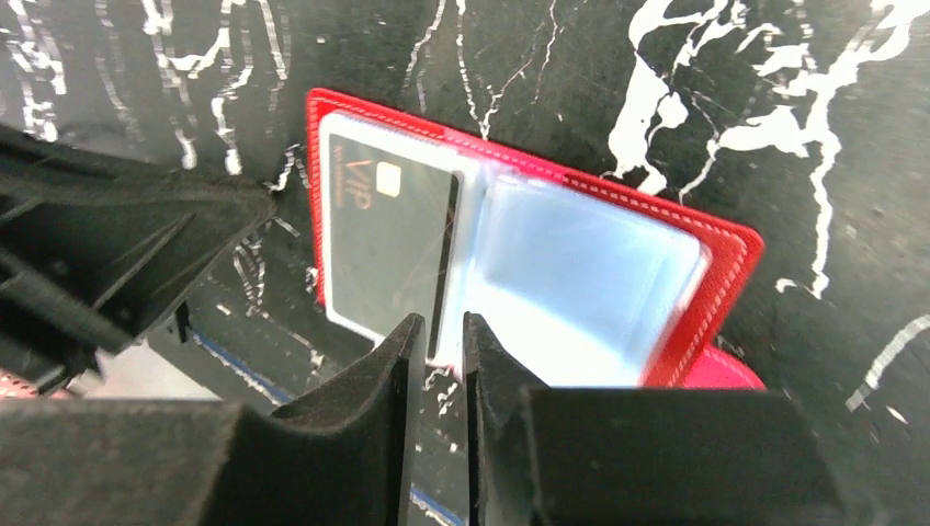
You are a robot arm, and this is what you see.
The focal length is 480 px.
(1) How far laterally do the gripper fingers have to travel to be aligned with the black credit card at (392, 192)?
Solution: 18 mm left
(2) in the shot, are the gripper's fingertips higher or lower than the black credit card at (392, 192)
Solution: lower
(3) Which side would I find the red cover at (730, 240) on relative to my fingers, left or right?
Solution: right
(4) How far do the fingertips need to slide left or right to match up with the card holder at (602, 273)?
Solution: 50 mm right
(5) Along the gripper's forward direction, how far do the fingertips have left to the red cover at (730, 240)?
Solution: 6 mm
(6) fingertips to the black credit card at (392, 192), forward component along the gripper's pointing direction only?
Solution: 46 mm
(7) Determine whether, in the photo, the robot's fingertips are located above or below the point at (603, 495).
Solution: above
